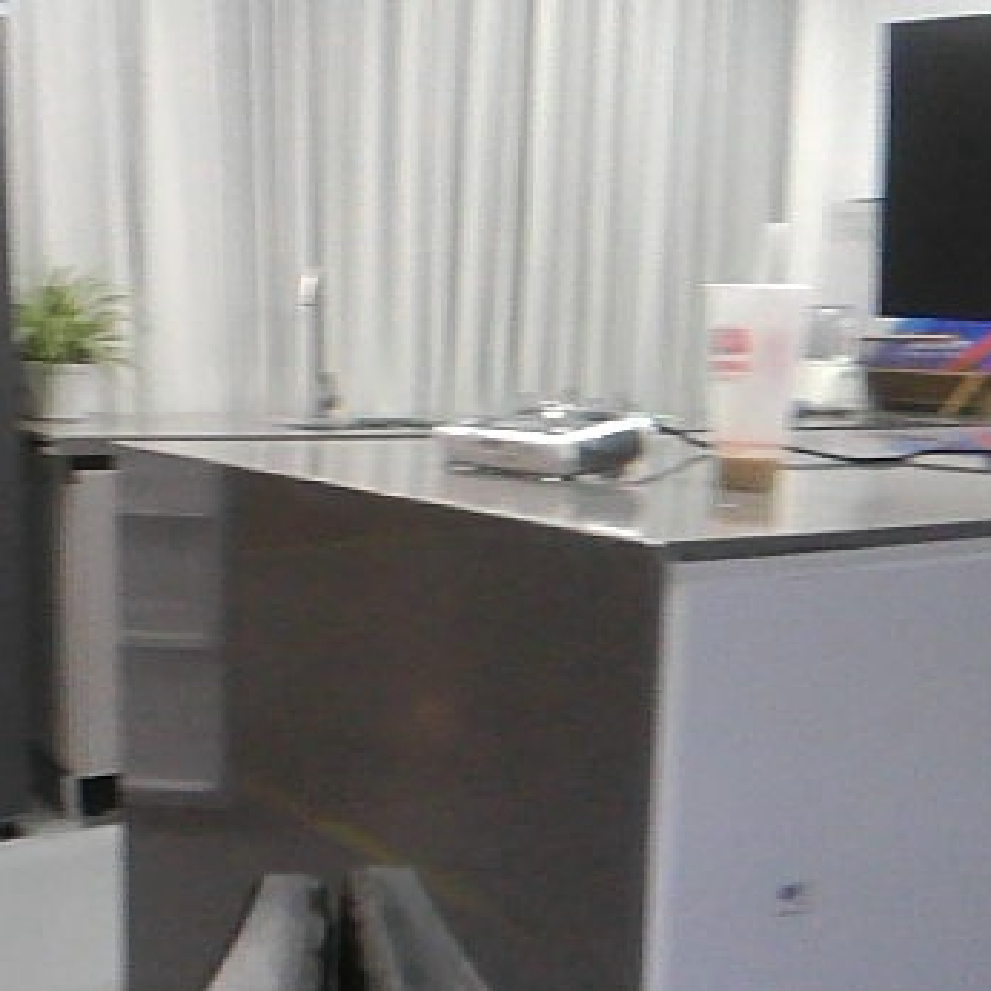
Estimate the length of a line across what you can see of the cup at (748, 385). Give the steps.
Physical size ≈ 7.2 cm
Opposite edges: (708, 385), (794, 385)
Size in the image = 794 - 708 = 86 px
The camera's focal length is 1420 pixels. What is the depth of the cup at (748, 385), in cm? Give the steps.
Distance from the camera = focal length × physical size / size in the image = 1420 × 7.2 / 86 = 118.9 cm
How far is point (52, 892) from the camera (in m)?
2.655
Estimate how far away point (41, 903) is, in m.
2.606
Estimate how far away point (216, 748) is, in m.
1.387
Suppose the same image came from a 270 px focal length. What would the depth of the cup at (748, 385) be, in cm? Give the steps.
Distance from the camera = focal length × physical size / size in the image = 270 × 7.2 / 86 = 22.6 cm
